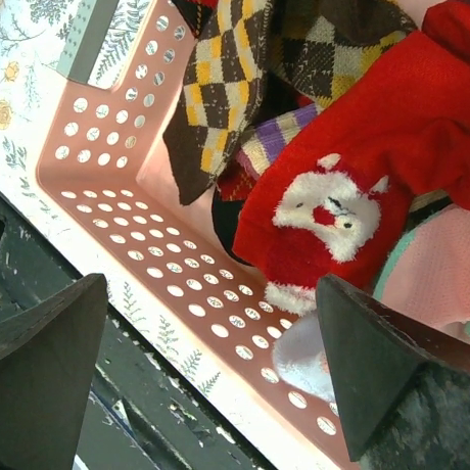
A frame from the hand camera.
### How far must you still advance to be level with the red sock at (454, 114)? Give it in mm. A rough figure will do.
53 millimetres more.

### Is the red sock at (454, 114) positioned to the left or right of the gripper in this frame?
I'd say right.

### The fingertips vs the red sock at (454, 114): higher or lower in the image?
In the image, the fingertips appear lower than the red sock at (454, 114).

